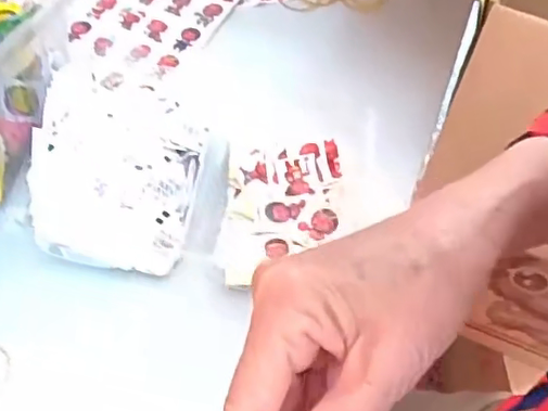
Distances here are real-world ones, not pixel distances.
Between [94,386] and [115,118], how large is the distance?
0.192 metres

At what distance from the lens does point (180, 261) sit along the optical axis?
0.450m

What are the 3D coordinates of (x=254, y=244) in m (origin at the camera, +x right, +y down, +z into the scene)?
(-0.014, 0.027, 0.457)

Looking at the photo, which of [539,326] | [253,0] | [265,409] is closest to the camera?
[265,409]

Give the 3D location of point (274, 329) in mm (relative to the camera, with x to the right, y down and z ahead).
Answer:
(0, 41, 218)

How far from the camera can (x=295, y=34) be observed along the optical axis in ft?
2.083

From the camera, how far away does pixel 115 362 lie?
0.442m

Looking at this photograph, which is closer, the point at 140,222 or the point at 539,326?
the point at 140,222

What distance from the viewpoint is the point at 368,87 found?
66.5 centimetres

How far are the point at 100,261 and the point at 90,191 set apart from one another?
0.162ft

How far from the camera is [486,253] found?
0.234m

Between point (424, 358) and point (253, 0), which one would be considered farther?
point (253, 0)

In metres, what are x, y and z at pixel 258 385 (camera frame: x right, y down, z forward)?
(-0.005, 0.060, 0.218)

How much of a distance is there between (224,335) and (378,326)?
0.249 metres

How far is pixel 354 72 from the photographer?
2.163 feet

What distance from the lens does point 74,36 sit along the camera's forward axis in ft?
1.902

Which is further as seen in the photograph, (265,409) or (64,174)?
(64,174)

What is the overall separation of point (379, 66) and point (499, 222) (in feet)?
1.473

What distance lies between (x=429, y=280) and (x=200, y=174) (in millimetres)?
283

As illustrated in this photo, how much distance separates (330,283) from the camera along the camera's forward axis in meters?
0.222

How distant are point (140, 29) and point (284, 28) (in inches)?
5.44

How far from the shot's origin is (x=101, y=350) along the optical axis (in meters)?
0.441

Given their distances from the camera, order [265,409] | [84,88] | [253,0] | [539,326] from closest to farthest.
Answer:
[265,409] < [84,88] < [253,0] < [539,326]
